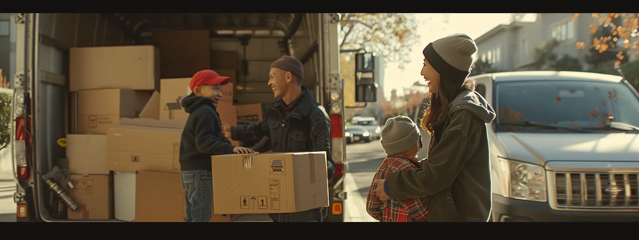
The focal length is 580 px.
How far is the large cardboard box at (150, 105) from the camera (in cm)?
570.3
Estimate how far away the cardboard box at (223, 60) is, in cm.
723.4
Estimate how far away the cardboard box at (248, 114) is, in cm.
655.9
